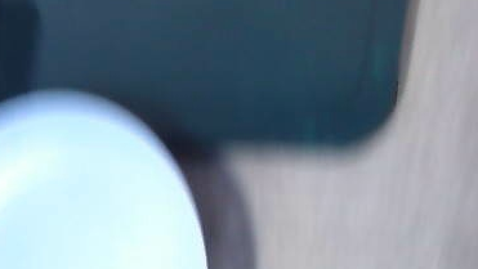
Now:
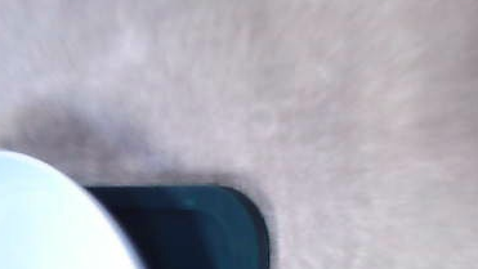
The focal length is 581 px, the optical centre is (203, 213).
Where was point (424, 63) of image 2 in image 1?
out of view
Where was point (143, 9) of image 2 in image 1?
out of view
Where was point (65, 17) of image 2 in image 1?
out of view
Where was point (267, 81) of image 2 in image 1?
out of view
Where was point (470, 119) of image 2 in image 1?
out of view
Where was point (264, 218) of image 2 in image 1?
out of view
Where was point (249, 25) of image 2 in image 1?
out of view
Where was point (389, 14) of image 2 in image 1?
out of view
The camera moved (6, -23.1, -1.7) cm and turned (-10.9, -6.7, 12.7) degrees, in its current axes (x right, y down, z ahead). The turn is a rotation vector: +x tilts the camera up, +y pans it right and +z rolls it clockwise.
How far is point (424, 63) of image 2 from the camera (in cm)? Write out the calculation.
Same point in image 1: out of view, so can't triangulate
Depth ≈ 18.2 cm
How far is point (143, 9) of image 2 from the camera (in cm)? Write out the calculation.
Same point in image 1: out of view, so can't triangulate
Depth ≈ 24.3 cm
